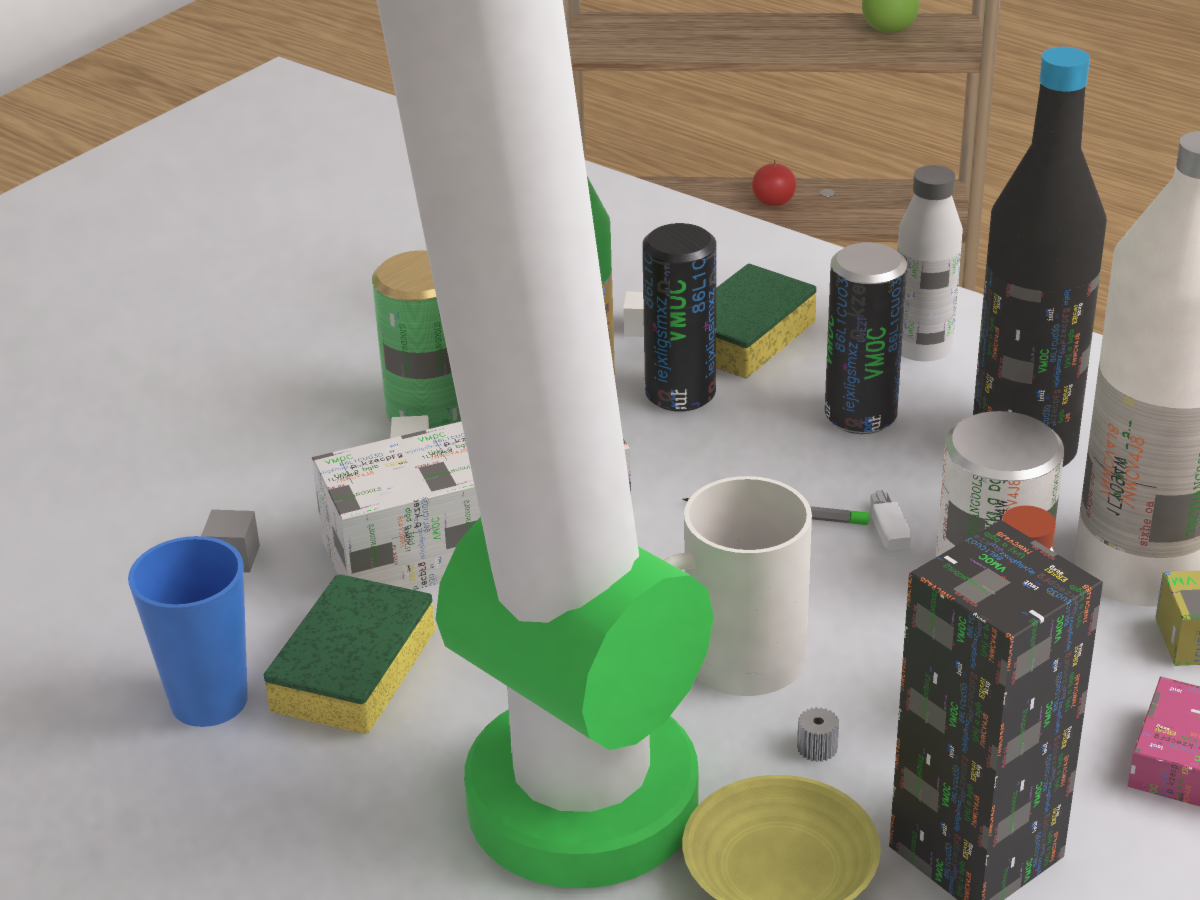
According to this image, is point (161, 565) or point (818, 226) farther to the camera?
point (818, 226)

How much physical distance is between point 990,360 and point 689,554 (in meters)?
0.31

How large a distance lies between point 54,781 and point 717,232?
2.530 ft

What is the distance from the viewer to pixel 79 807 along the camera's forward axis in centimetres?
124.1

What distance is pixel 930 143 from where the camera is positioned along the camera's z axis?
12.741ft

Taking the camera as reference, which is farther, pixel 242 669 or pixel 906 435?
pixel 906 435

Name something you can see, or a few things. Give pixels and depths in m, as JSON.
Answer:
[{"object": "box", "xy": [991, 712], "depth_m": 1.072}, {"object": "sponge", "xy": [759, 317], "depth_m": 1.601}]

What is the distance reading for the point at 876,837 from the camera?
3.852ft

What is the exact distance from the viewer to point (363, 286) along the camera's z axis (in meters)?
1.72

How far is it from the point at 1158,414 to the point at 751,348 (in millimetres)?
380

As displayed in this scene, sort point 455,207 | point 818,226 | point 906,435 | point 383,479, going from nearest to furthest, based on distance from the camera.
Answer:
point 455,207
point 383,479
point 906,435
point 818,226

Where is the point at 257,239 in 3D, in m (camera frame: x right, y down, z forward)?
(-0.291, -0.179, 1.789)

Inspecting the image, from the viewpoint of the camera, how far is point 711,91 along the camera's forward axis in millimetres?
4086

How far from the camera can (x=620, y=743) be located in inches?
44.30

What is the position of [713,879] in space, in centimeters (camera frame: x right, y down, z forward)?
(6.3, 23.8, 116.8)

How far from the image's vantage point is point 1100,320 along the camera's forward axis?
11.055ft

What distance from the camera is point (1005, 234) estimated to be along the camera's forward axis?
4.570 ft

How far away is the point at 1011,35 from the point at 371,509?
3189mm
